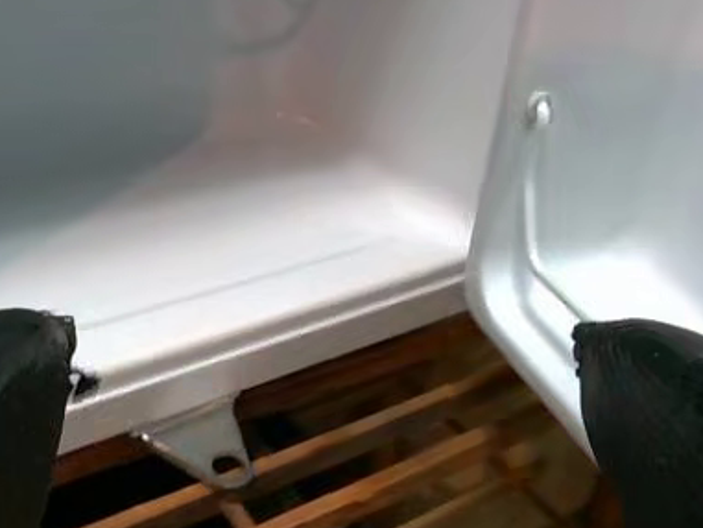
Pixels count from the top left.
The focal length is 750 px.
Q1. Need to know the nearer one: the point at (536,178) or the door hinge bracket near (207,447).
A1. The nearer one is the point at (536,178).

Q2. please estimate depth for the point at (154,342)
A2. Its depth is about 29.9 cm.

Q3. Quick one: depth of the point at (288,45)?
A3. Approximately 46.0 cm.

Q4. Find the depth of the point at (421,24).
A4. Looks like 37.9 cm.

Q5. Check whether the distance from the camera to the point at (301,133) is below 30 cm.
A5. no

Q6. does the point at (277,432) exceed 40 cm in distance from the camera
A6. no

